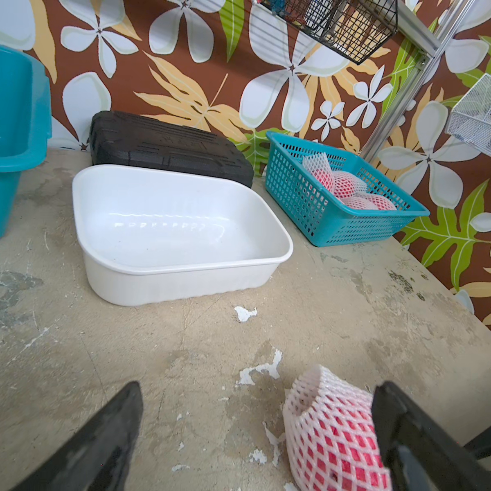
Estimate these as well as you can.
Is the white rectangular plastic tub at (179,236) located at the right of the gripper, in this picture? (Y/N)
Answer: N
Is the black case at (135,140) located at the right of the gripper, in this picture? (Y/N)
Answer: N
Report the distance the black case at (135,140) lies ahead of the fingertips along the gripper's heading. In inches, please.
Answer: 13.5 inches
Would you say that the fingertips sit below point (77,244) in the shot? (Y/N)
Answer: Y
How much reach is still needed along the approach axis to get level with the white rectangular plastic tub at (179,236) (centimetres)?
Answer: 27.9 centimetres
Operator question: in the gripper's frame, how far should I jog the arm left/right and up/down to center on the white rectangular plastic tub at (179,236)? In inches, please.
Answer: left: 4.4 inches, down: 3.0 inches
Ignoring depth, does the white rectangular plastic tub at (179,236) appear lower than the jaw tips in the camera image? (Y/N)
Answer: N
